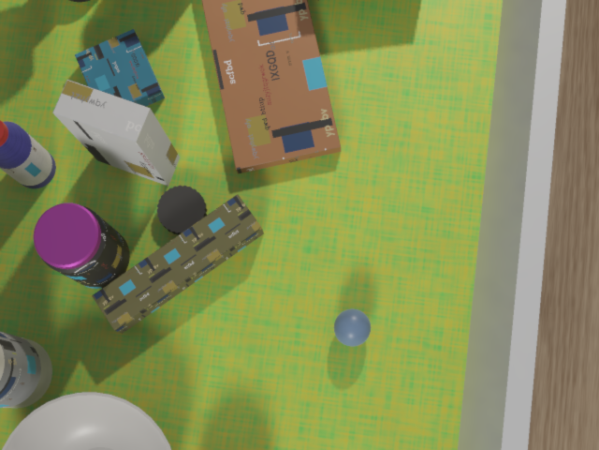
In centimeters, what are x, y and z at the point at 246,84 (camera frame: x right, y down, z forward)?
(-6.0, -15.9, 107.6)

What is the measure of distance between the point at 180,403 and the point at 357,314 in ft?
0.711

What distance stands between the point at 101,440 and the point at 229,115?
38.3 cm

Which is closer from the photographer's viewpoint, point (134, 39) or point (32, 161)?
point (32, 161)

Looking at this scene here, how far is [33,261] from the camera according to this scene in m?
1.066

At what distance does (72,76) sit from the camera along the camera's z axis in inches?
43.69

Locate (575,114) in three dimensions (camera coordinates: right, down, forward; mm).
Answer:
(583, -233, 2000)

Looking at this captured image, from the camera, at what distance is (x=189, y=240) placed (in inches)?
40.26

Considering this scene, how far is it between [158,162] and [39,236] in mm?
151

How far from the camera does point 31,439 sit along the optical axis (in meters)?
0.991

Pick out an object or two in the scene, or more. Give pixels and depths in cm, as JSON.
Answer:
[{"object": "box", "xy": [117, 131], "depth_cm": 91.0}]

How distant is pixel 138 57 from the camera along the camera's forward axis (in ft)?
3.546

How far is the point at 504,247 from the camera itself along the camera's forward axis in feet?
2.785

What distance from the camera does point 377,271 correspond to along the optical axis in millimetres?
1046

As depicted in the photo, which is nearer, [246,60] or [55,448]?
[55,448]

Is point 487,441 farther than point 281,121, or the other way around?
point 281,121

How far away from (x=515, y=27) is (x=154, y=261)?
1.473 feet

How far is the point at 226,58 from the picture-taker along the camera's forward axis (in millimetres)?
1084
